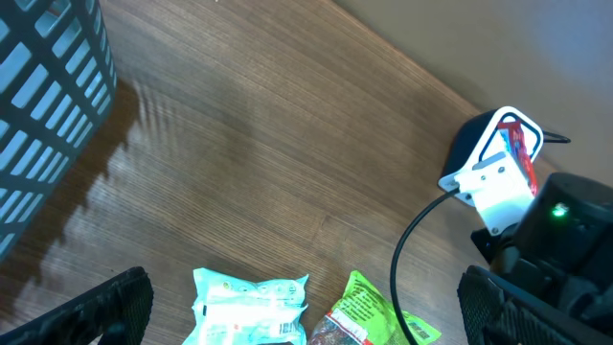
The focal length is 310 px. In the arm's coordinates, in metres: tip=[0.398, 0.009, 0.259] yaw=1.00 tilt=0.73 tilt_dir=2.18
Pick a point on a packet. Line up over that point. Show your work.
Packet: at (247, 311)
Going straight down, the gripper lands at: (228, 250)
Offset right in the picture ≈ 0.019 m
Offset up in the picture ≈ -0.060 m
Picture right, in the arm's axes = (cos(yaw), sin(yaw)) = (cos(1.00), sin(1.00)) = (0.540, 0.841)
Picture up, in the arm's axes = (-sin(yaw), cos(yaw)) = (-0.841, 0.540)
Move = offset right × picture right + offset up × picture up = 0.019 × (0.540, 0.841) + (-0.060) × (-0.841, 0.540) = (0.061, -0.016) m
Target = tip + move = (0.398, 0.009) + (0.061, -0.016) = (0.459, -0.007) m
Length of the move = √(0.061² + (-0.016)²) = 0.063 m
Lined up before the move (within 0.02 m)? 0.063 ≥ 0.02, so no
